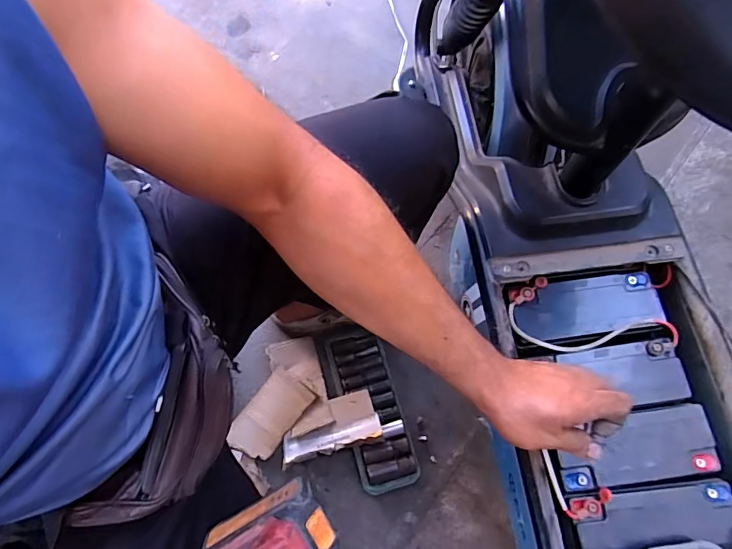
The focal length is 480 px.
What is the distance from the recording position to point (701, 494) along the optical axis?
0.51 m

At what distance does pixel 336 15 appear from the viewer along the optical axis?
125.3 cm

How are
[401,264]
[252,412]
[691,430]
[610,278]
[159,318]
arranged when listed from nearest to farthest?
[401,264], [159,318], [691,430], [610,278], [252,412]

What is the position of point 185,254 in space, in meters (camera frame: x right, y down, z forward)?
(-0.199, -0.022, 0.527)

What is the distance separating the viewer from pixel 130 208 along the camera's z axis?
0.42m

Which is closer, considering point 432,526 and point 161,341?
point 161,341

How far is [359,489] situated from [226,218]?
51.9 cm

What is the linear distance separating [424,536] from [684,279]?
1.757 ft

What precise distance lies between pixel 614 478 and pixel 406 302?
33.5 cm

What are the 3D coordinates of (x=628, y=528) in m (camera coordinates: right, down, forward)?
(0.272, 0.263, 0.499)

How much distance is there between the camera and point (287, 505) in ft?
1.44

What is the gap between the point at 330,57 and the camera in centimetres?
122.7

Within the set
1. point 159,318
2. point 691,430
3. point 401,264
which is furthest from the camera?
point 691,430

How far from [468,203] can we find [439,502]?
1.604ft

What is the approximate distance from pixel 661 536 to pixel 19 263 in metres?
0.60

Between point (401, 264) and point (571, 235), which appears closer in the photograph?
point (401, 264)

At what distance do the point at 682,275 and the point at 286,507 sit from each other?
52.2 cm

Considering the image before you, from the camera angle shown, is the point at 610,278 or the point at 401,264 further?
the point at 610,278

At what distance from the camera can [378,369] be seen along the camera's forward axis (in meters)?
0.85

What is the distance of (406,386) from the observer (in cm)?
87.5

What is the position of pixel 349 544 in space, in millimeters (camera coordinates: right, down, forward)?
(-26, 423, 751)

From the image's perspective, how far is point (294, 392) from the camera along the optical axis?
842mm

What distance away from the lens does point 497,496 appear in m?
0.77
